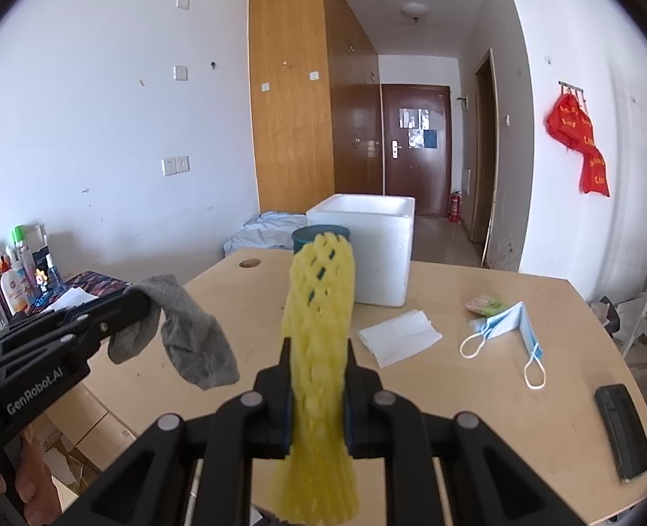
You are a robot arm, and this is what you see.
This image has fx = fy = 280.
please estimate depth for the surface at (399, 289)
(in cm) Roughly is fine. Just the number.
45

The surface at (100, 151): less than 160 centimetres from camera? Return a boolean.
true

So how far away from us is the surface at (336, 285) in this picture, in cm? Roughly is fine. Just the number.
10

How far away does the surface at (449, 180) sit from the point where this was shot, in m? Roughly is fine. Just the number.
3.66

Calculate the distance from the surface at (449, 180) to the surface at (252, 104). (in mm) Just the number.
3082

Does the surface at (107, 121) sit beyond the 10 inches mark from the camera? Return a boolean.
true

